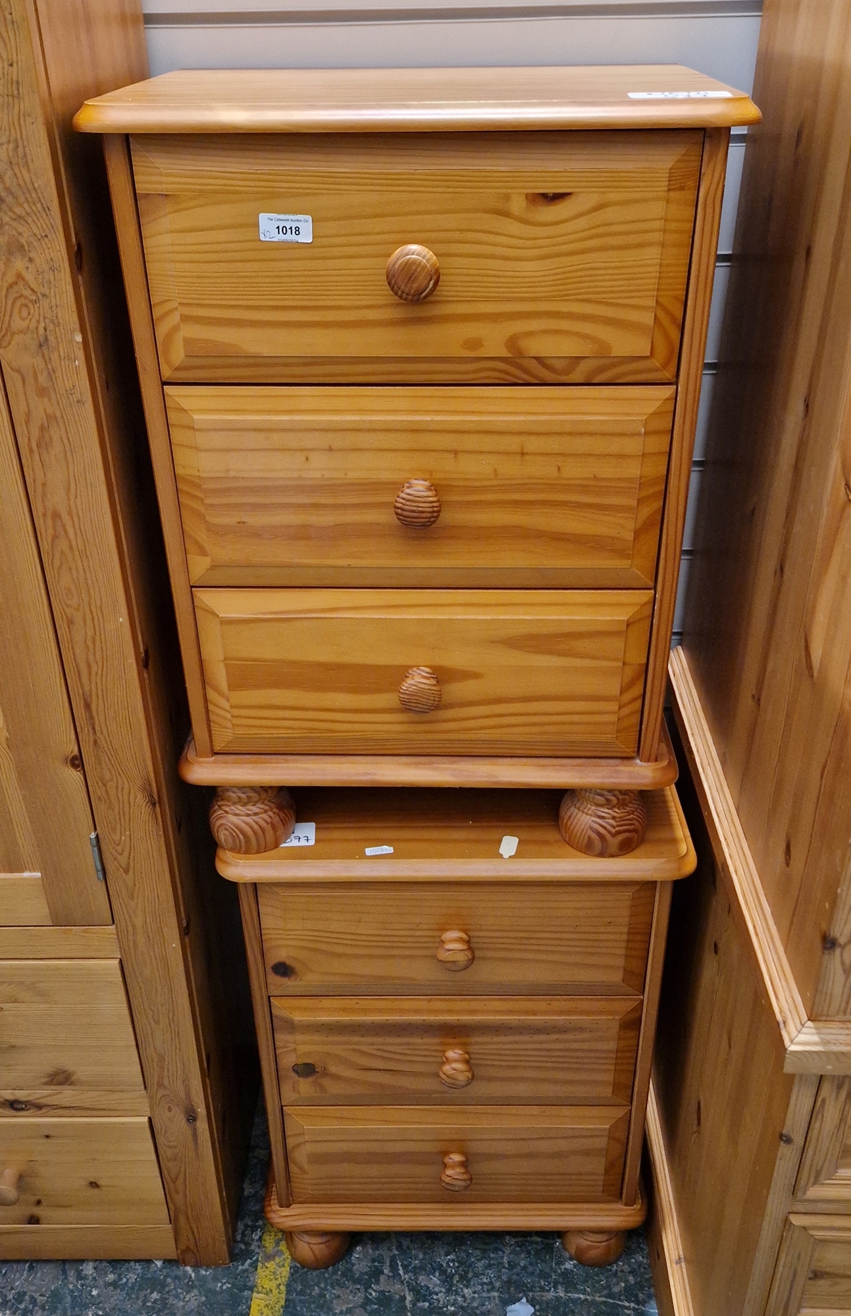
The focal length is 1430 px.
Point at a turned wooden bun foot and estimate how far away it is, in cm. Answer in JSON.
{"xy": [602, 821], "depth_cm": 120.2}
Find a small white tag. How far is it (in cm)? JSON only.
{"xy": [678, 95], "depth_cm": 95.0}
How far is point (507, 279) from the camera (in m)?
0.99
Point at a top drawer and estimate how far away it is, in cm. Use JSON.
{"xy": [461, 197], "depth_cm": 96.8}
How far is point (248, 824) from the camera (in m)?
1.22
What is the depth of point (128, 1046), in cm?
133.2
